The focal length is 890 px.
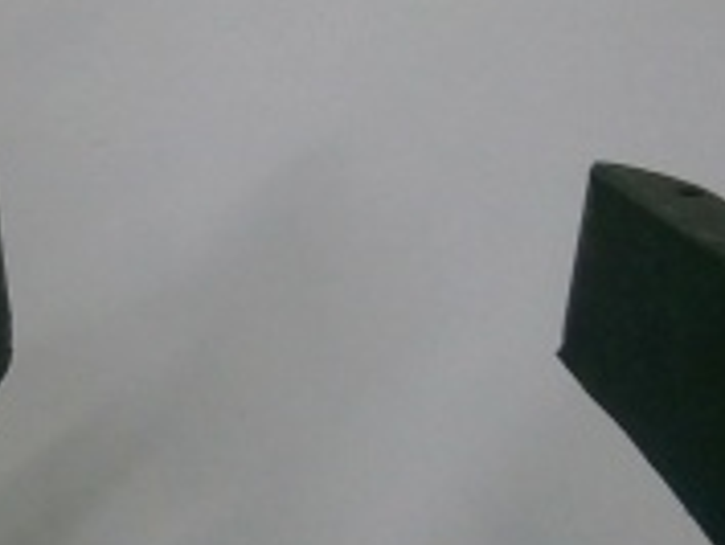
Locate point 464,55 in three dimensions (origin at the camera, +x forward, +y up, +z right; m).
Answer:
(0.207, 0.050, 0.023)

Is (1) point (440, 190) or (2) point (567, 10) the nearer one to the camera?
(1) point (440, 190)

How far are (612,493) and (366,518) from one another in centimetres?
4.7

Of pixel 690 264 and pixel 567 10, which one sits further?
pixel 567 10

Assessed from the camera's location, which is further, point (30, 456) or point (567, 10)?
point (567, 10)

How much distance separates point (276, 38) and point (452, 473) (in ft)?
0.321

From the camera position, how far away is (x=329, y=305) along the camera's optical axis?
168 millimetres

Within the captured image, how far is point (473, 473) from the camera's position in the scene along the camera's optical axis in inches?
6.41

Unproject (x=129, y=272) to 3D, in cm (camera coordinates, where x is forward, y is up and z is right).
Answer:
(15.8, 0.0, -4.3)

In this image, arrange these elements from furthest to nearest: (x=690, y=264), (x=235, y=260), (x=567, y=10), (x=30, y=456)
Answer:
1. (x=567, y=10)
2. (x=235, y=260)
3. (x=30, y=456)
4. (x=690, y=264)

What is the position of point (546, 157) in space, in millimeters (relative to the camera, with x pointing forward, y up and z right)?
(201, 25, 39)

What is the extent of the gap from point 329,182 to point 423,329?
35mm

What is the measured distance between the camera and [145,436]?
0.480 ft

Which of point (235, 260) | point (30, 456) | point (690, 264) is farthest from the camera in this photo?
point (235, 260)

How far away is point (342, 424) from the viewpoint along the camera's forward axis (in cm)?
15.9

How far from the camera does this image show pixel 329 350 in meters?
0.164

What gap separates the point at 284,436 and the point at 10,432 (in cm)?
4.6

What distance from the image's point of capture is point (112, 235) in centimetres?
16.0

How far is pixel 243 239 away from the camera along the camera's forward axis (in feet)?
0.552

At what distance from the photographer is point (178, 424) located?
0.149 m

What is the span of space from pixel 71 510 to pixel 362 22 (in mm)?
123

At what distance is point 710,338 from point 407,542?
0.080 metres

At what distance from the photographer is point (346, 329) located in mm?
167
